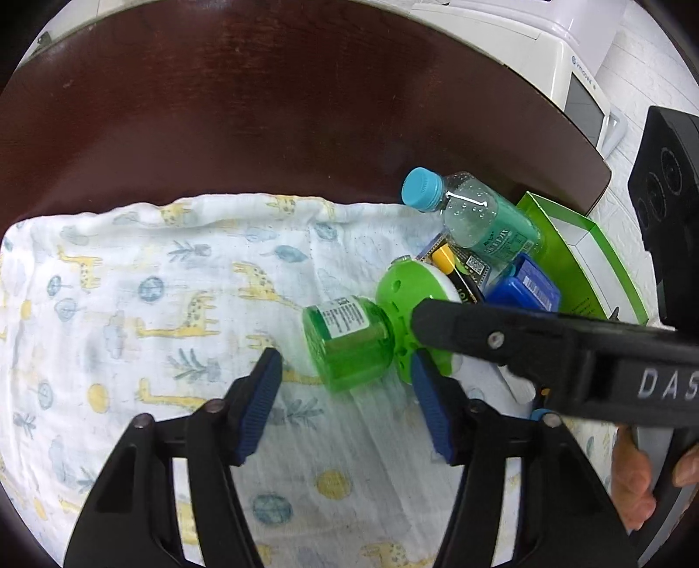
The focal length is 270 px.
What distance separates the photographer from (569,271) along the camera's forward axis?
18.7cm

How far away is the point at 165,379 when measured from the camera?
110mm

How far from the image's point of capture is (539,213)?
21.4cm

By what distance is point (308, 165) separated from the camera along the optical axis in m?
0.16

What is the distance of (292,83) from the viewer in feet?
0.37

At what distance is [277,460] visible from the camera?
10.5cm

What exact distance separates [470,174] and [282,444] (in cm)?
23.8

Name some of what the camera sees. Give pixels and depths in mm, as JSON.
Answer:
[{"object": "white cloth", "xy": [144, 306], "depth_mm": 127}, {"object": "dark brown wooden table", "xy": [284, 109], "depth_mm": 126}]

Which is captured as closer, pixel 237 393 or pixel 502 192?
pixel 237 393

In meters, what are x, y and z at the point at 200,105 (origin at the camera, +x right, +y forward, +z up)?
(-0.083, 0.105, 0.100)

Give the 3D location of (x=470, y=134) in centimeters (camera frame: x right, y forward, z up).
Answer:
(9.2, 16.8, 11.6)

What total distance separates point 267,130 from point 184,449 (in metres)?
0.16

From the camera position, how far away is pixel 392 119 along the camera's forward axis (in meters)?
0.15

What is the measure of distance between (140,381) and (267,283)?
0.323ft

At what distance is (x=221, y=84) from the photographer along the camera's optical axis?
0.10m

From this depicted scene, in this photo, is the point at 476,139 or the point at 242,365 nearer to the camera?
the point at 242,365

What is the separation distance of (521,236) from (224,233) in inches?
9.27

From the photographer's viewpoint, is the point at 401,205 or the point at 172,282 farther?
the point at 401,205
